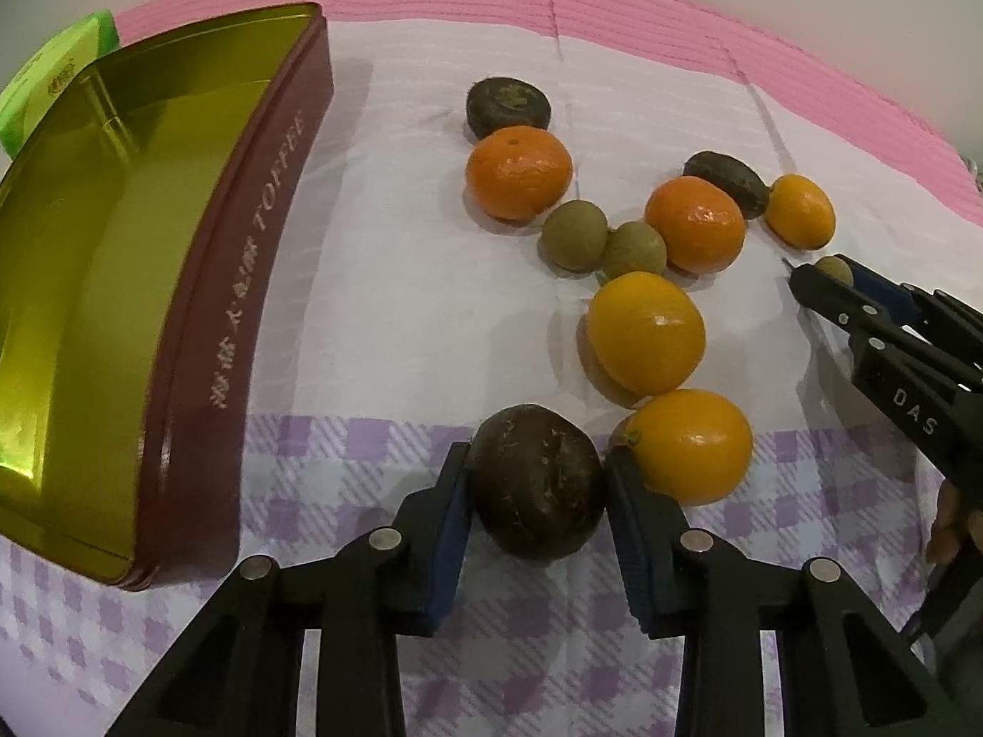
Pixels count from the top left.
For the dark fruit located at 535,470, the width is 0.034 m.
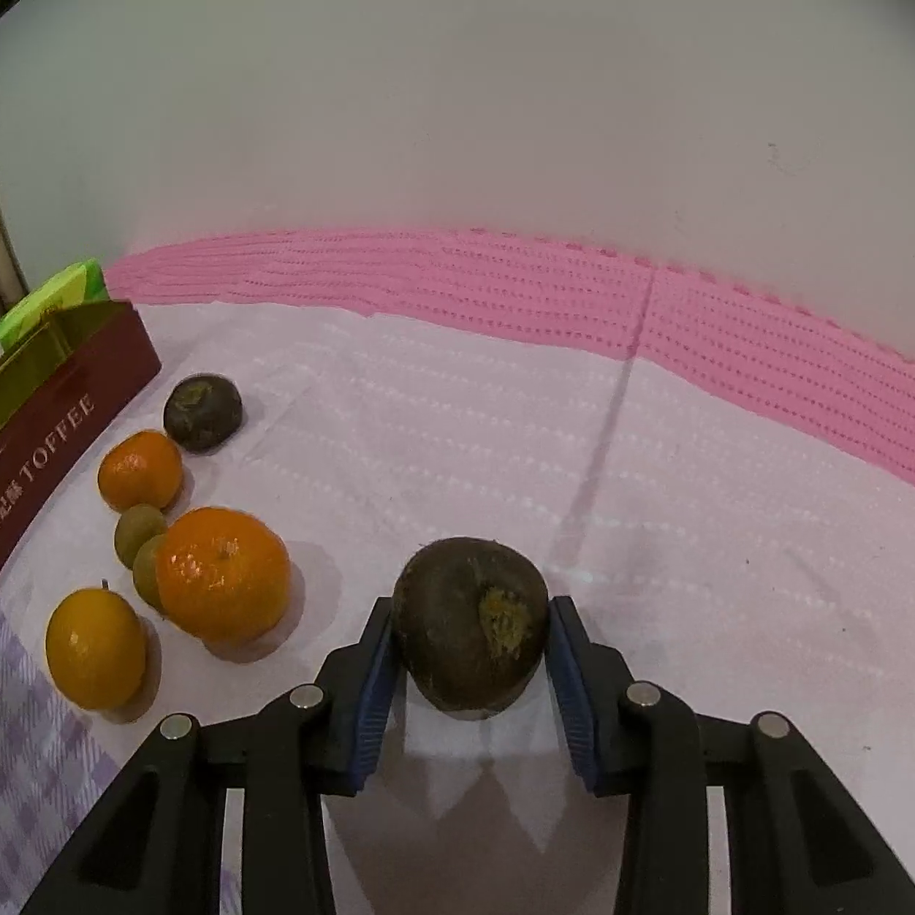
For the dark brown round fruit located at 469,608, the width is 0.038 m.
